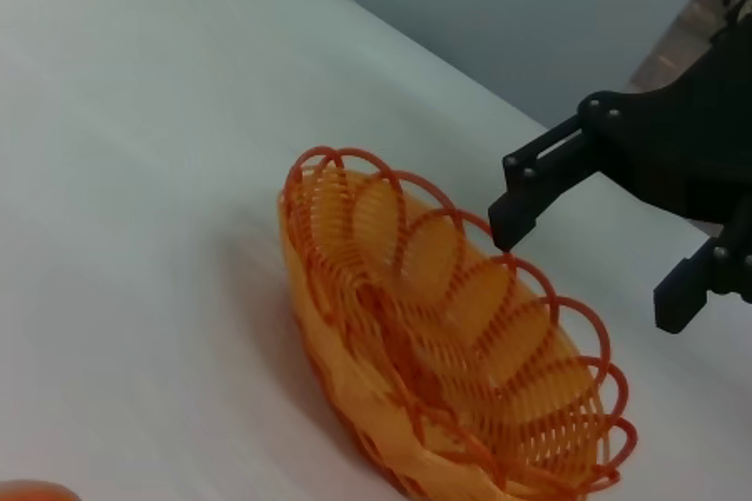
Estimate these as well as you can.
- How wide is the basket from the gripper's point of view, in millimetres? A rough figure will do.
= 142
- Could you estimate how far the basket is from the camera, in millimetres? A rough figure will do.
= 401
